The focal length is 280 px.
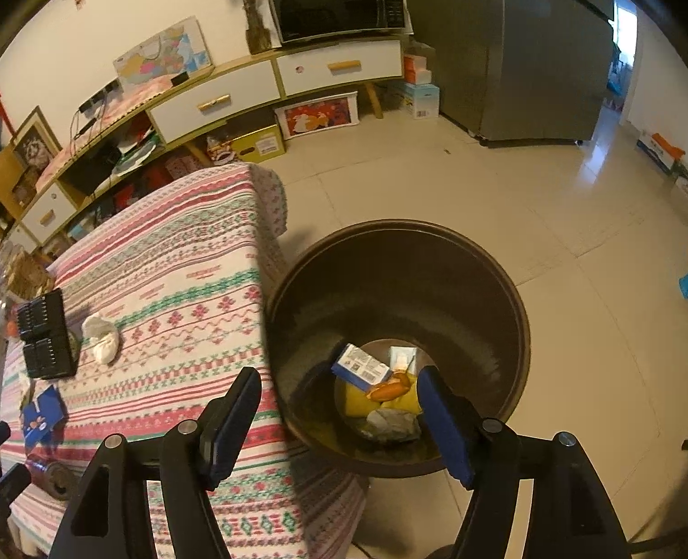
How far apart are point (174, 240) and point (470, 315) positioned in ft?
1.254

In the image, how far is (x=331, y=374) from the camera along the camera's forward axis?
45.9 centimetres

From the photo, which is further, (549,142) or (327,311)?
(549,142)

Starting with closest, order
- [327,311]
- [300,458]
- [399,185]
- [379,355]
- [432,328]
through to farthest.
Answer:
[300,458], [327,311], [432,328], [379,355], [399,185]

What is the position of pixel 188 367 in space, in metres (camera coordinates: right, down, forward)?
(-0.137, 0.075, 0.208)

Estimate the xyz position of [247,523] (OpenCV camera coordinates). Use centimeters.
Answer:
(-6.9, 17.4, 13.3)

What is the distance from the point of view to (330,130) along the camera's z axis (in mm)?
1049

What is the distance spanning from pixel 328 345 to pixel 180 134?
3.135ft

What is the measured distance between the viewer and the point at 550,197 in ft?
2.359

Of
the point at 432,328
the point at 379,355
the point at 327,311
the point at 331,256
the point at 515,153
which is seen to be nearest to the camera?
the point at 331,256

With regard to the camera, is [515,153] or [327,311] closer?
[327,311]

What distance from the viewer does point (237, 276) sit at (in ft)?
0.860

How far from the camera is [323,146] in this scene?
3.188ft

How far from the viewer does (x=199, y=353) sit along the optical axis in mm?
216

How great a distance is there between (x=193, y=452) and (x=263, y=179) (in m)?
0.447

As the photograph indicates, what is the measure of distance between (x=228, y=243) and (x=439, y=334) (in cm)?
33.0

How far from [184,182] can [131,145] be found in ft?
2.597

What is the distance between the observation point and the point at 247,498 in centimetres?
14.6

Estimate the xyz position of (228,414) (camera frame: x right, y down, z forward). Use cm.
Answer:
(-3.7, 4.2, 7.5)

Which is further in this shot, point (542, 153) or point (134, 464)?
point (542, 153)

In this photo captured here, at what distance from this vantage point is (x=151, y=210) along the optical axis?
1.167 ft

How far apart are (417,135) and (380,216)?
0.508 meters

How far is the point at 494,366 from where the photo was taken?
256 mm
